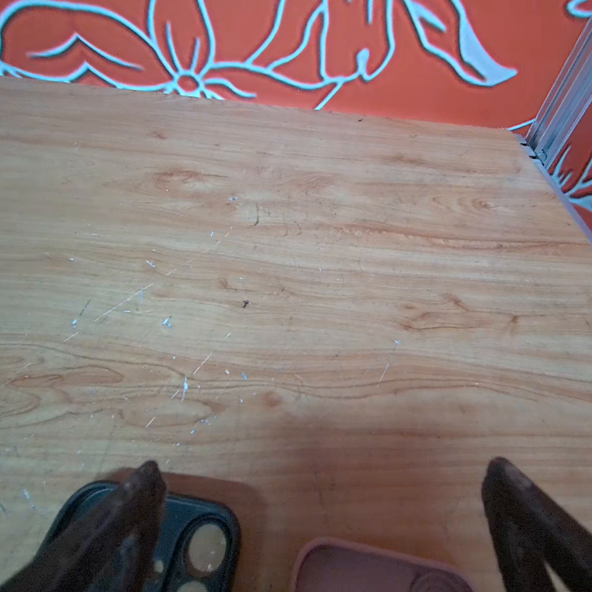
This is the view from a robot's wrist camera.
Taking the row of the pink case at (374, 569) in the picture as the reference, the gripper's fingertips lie above it.
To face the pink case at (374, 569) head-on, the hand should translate 0.8 inches right and 2.7 inches down.
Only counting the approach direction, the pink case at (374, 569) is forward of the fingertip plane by 0.4 inches.
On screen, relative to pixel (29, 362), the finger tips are lower.
